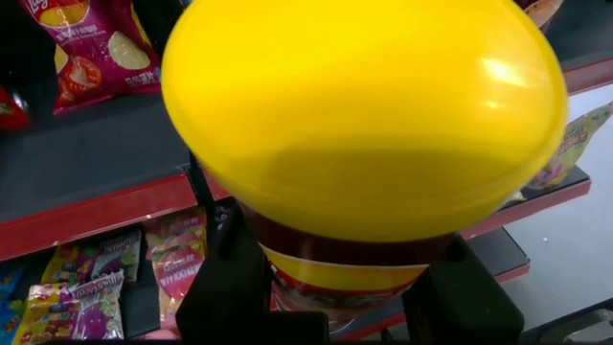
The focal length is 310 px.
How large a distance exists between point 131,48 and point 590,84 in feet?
1.976

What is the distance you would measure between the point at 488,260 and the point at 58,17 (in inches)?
48.32

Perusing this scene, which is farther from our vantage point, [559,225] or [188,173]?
[559,225]

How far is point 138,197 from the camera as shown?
323 millimetres

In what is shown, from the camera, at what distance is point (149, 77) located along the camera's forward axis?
423 mm

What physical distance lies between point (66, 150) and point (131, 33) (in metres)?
0.183

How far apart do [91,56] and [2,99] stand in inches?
5.88

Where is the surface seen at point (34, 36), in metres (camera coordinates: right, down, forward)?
(-0.399, -0.206, 0.451)

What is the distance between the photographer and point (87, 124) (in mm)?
410

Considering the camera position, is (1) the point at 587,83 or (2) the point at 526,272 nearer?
(1) the point at 587,83

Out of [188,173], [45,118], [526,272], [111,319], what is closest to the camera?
[188,173]

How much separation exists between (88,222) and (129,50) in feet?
0.749

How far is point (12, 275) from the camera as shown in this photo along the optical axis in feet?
2.354

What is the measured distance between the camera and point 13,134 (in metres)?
0.412

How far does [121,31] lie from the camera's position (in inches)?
16.21

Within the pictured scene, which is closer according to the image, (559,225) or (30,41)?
(30,41)

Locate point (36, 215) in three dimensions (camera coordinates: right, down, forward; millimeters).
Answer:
(-275, 38, 313)

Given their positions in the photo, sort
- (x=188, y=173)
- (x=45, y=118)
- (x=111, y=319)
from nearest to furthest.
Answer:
(x=188, y=173)
(x=45, y=118)
(x=111, y=319)

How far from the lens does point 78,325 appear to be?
63.4 centimetres

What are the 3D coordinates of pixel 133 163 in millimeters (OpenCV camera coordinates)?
(-191, -16, 341)

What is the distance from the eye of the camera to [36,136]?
0.403m

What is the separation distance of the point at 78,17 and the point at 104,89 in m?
0.087

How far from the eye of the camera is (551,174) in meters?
0.751
